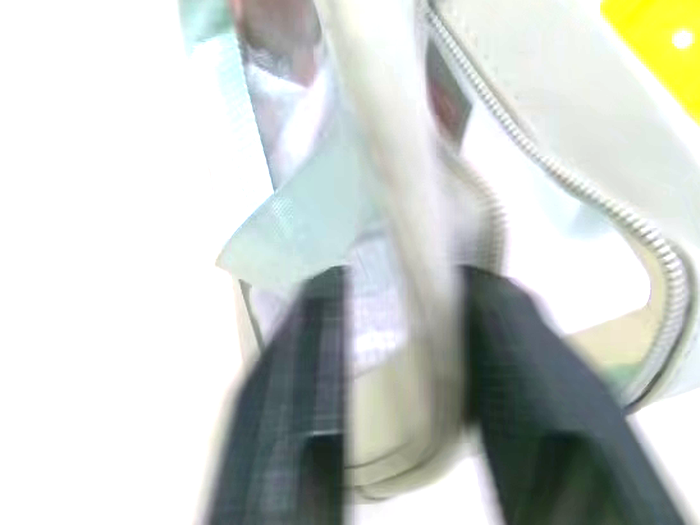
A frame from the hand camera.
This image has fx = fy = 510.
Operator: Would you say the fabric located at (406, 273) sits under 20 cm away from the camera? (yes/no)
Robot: Yes
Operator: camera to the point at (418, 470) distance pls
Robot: Approx. 8.6 cm
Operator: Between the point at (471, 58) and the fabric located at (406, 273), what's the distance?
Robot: Approx. 4.9 cm
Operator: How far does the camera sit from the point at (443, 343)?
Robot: Approx. 7.8 cm
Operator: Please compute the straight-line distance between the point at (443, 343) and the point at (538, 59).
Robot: Approx. 6.1 cm
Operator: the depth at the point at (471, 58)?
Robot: Approx. 9.9 cm
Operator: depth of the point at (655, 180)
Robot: Approx. 9.0 cm
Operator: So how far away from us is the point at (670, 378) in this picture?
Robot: Approx. 8.4 cm
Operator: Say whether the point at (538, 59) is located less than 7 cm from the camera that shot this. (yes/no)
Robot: No
